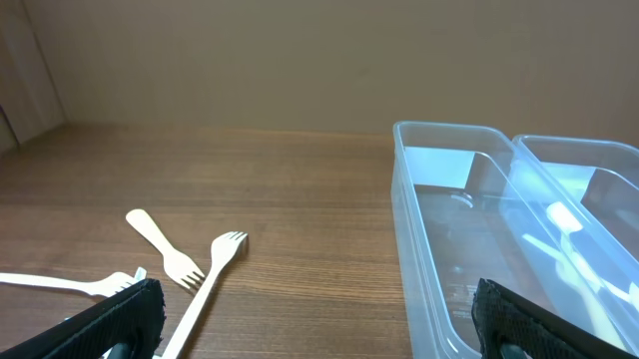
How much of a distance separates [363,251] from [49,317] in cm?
28.9

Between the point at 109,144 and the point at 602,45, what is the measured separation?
819 millimetres

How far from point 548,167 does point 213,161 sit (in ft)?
1.51

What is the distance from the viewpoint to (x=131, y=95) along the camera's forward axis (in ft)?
1.97

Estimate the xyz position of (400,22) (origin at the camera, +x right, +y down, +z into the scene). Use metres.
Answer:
(0.126, -0.249, 0.508)

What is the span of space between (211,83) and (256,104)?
0.09 meters

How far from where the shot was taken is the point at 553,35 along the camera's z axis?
500 mm

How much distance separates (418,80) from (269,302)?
0.44 m

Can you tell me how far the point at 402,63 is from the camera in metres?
0.54

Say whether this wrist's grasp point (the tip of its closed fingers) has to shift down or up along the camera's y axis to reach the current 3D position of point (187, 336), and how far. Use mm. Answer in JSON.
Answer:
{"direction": "down", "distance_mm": 90}

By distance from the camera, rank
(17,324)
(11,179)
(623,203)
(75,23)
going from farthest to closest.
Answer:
(75,23) > (11,179) > (623,203) > (17,324)

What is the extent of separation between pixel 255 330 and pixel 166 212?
0.674 feet

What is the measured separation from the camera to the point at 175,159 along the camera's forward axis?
1.682 feet

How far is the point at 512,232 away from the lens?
14.61 inches

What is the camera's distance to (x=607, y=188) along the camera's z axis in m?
0.38

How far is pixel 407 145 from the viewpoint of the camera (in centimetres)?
41.6

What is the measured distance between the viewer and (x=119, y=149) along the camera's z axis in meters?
0.54

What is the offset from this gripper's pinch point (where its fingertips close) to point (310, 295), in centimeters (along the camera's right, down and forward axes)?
(-0.9, 7.2, 20.3)

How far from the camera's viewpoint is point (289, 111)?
598 mm

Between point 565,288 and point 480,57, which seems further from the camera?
point 480,57

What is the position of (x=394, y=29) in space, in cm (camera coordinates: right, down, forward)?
(11.8, -24.1, 51.3)

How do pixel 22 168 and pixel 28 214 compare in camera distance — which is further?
pixel 22 168

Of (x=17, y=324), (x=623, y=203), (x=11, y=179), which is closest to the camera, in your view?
(x=17, y=324)

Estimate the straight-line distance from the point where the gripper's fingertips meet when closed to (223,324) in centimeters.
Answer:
21.2

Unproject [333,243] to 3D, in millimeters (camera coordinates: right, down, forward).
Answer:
(14, 70, 357)

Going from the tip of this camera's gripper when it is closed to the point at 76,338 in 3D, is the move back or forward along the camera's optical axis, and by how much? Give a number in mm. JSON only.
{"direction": "back", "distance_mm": 33}

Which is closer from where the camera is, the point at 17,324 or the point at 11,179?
the point at 17,324
